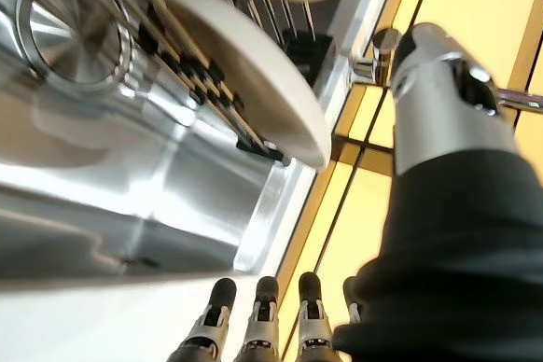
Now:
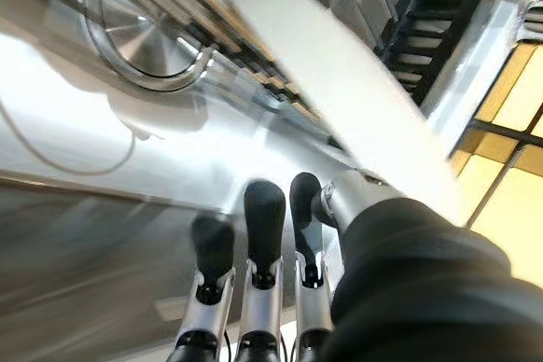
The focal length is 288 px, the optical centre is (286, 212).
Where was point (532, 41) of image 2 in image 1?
[361, 83]
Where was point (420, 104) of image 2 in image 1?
hidden
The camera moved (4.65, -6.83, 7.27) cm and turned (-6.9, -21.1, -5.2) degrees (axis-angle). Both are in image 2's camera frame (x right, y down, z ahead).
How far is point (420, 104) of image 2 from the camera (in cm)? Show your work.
In image 1: hidden, so can't triangulate
Estimated depth ~ 30.5 cm
